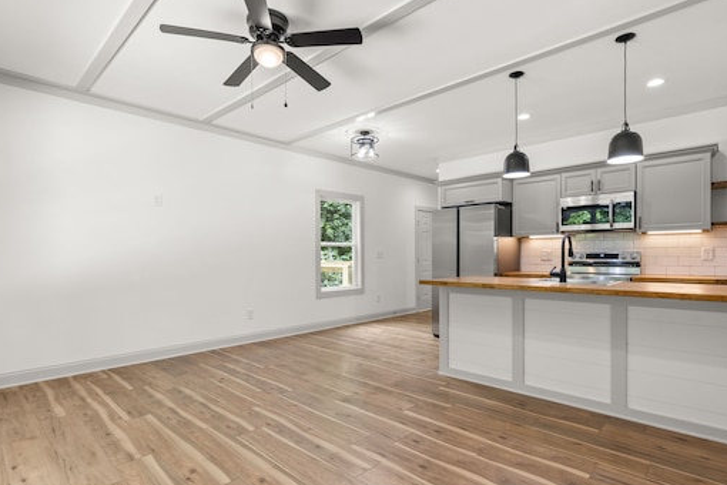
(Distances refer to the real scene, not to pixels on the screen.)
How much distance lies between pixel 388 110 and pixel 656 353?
3.45 meters

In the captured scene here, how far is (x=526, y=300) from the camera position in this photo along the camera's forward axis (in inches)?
127

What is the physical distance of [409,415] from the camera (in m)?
2.82

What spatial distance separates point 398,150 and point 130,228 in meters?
3.90

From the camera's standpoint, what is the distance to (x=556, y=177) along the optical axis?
5.32m

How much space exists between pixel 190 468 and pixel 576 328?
2.83 m

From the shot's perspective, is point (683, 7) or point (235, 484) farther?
point (683, 7)

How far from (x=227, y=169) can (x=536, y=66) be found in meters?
3.79

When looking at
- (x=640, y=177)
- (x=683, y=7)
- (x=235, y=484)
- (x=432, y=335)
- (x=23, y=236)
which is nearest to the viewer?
(x=235, y=484)

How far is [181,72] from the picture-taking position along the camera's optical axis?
144 inches

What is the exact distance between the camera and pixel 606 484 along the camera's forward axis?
75.7 inches

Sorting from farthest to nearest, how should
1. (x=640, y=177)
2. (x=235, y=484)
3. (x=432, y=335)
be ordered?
1. (x=432, y=335)
2. (x=640, y=177)
3. (x=235, y=484)

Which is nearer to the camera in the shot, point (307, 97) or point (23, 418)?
point (23, 418)

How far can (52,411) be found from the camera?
2982mm

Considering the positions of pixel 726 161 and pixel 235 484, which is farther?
pixel 726 161

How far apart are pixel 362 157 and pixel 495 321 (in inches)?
119

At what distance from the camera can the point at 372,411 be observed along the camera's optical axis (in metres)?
2.91

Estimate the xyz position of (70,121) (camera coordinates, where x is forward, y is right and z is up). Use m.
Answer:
(4.02, -2.96, 1.21)

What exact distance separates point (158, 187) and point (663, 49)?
508 cm

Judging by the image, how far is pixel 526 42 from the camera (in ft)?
10.0

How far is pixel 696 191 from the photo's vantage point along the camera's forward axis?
4290 mm

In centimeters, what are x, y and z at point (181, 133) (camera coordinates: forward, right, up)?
(482, -221, 131)

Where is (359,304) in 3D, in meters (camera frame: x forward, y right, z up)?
(6.78, -0.06, -1.11)
